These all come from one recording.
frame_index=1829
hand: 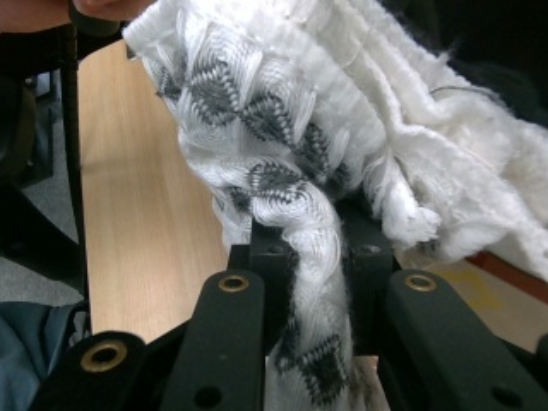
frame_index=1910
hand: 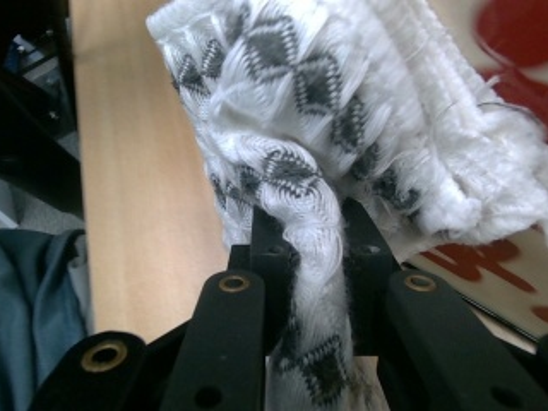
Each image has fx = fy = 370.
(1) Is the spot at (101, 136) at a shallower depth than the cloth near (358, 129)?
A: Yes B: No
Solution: B
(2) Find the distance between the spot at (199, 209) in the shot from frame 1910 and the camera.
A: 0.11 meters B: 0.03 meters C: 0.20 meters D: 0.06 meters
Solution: C
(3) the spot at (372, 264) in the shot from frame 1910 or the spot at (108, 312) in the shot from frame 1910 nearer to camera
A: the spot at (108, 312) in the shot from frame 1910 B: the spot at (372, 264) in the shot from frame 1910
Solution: B
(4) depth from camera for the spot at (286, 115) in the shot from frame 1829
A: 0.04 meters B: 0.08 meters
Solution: B
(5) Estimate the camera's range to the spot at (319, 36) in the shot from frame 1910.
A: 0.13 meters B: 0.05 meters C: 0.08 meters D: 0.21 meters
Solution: C
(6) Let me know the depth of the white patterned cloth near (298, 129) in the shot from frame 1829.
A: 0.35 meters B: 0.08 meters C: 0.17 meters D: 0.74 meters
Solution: B
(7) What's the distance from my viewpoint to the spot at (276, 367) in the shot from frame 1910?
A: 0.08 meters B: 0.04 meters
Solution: A
